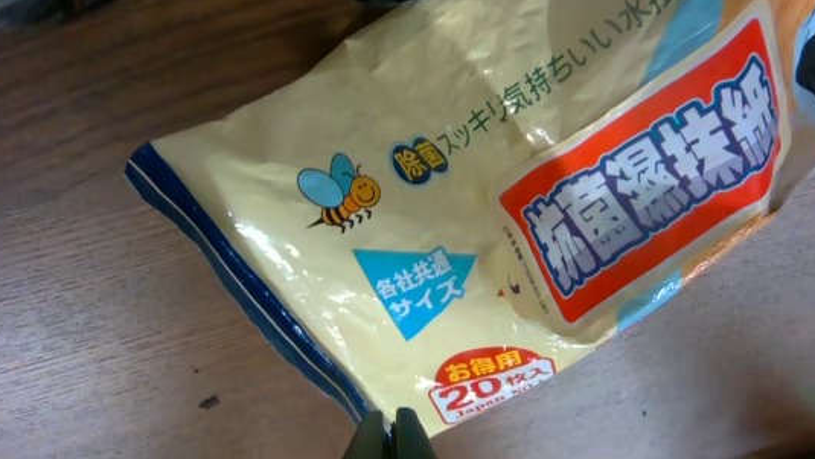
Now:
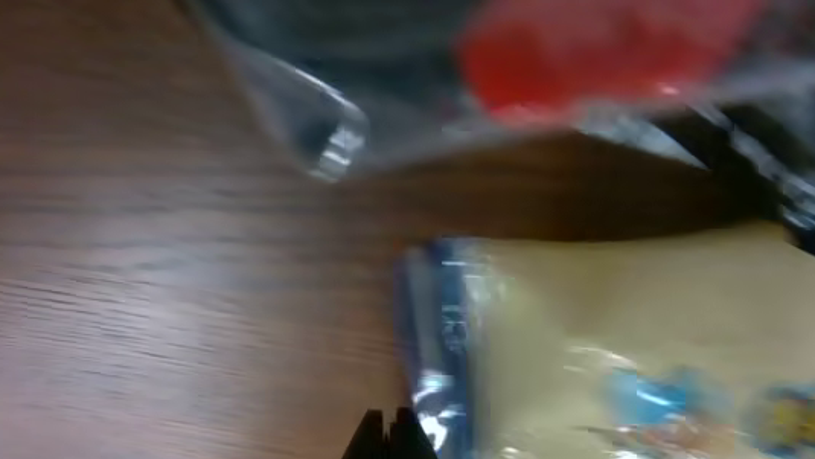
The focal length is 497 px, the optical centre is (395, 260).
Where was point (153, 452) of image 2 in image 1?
[43, 403]
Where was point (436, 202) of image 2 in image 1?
[155, 68]
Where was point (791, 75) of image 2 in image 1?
out of view
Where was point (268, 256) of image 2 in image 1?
[52, 166]
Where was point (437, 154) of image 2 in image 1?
[137, 29]
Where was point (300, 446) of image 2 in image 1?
[163, 332]
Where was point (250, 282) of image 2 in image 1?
[48, 195]
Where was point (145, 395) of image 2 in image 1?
[9, 348]
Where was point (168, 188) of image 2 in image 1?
out of view
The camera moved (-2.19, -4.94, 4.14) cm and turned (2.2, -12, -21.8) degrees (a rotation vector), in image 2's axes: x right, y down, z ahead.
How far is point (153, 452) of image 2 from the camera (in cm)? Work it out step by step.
In image 1: (43, 403)
Lens distortion: small
With the camera's turn undone = (43, 403) rotated by (-2.2, 12, 21.8) degrees = (151, 298)
Disparity in y = 298 - 452 = -154 px
Pixels from centre = 298 - 260 = 38 px
Depth = (focal length * move down - pixels from centre * move ahead) / disparity = (497 * (-4.94) - 38 * 4.14) / (-154) = (-2455.18 - 157.32) / (-154) = -2612.5 / (-154) = 17.0 cm
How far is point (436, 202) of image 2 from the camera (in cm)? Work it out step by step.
In image 1: (155, 68)
Lens distortion: small
With the camera's turn undone = (155, 68) rotated by (-2.2, 12, 21.8) degrees = (350, 49)
Disparity in y = 49 - 202 = -153 px
Pixels from centre = 49 - 260 = -211 px
Depth = (focal length * move down - pixels from centre * move ahead) / disparity = (497 * (-4.94) - (-211) * 4.14) / (-153) = (-2455.18 - (-873.54)) / (-153) = -1581.64 / (-153) = 10.3 cm
